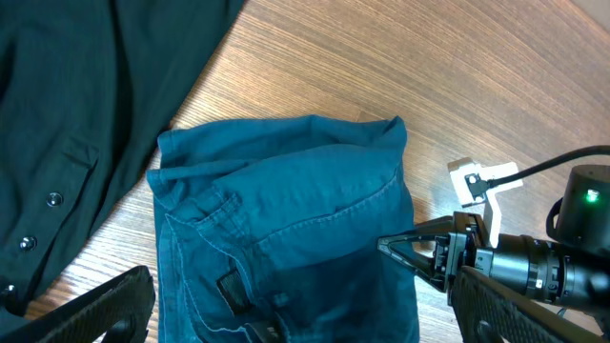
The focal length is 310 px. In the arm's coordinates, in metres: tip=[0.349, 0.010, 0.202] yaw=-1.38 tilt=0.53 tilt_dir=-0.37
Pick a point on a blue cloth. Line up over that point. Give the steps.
Blue cloth: pixel (280, 191)
Going straight down, the gripper lands at: (239, 204)
Gap right in the picture ≈ 0.039 m
Gap up in the picture ≈ 0.011 m
Picture right, in the arm's axes = (cos(yaw), sin(yaw)) = (cos(-1.38), sin(-1.38)) = (0.190, -0.982)
Picture up, in the arm's axes = (-sin(yaw), cos(yaw)) = (0.982, 0.190)
Move = gap right · picture right + gap up · picture up = 0.039 · (0.190, -0.982) + 0.011 · (0.982, 0.190) = (0.018, -0.036) m
New position = tip + move = (0.349, 0.010) + (0.018, -0.036) = (0.367, -0.026) m
Distance to move = √(0.018² + (-0.036)²) = 0.040 m
Lined up already (within 0.02 m)? 0.040 ≥ 0.02, so no
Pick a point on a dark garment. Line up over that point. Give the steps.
Dark garment: pixel (105, 58)
Going straight down, the gripper lands at: (239, 204)
Gap right in the picture ≈ -0.110 m
Gap up in the picture ≈ 0.124 m
Picture right, in the arm's axes = (cos(yaw), sin(yaw)) = (cos(-1.38), sin(-1.38)) = (0.190, -0.982)
Picture up, in the arm's axes = (-sin(yaw), cos(yaw)) = (0.982, 0.190)
Move = gap right · picture right + gap up · picture up = -0.110 · (0.190, -0.982) + 0.124 · (0.982, 0.190) = (0.101, 0.132) m
New position = tip + move = (0.349, 0.010) + (0.101, 0.132) = (0.450, 0.142) m
Distance to move = √(0.101² + 0.132²) = 0.166 m
Lined up already (within 0.02 m)? 0.166 ≥ 0.02, so no
